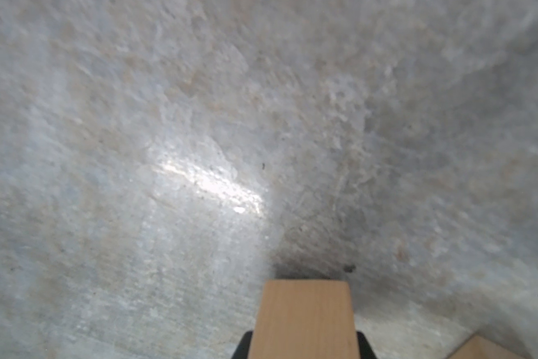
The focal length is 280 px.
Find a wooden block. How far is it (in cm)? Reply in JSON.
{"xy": [304, 355], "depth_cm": 7.2}
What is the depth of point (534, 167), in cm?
7.7
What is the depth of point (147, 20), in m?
0.07
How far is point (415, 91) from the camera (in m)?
0.07
